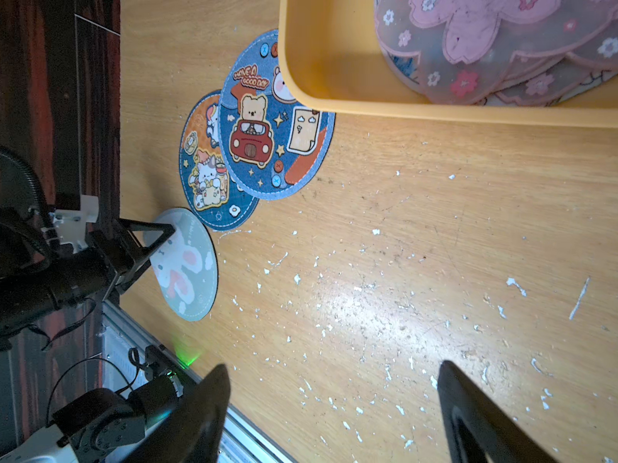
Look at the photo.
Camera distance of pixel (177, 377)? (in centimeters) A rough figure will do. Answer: Close to 47 centimeters.
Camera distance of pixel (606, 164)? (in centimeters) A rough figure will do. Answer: Close to 16 centimeters.
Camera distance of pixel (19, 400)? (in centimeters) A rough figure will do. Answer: Close to 59 centimeters.
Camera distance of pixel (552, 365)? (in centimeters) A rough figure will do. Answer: Close to 19 centimeters.
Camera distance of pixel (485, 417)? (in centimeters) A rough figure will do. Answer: Close to 7 centimeters.
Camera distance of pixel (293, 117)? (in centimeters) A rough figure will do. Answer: Close to 29 centimeters.
